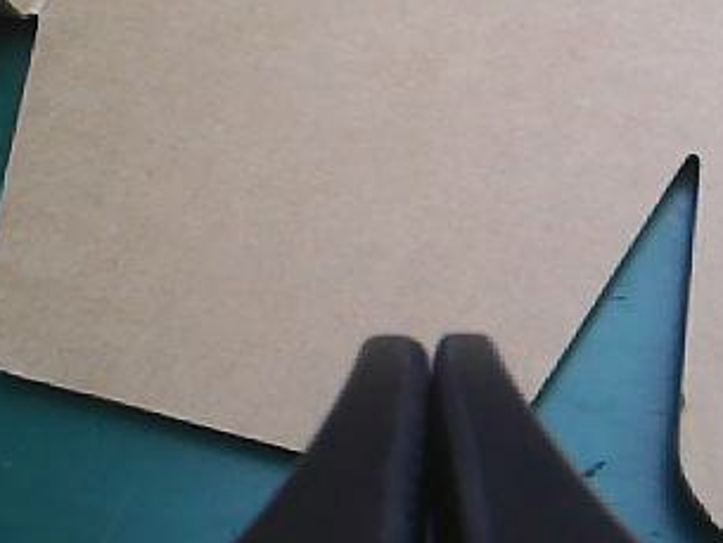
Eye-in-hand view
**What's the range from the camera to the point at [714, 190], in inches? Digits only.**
10

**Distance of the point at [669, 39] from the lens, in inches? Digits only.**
11

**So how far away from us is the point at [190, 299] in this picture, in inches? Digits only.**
10

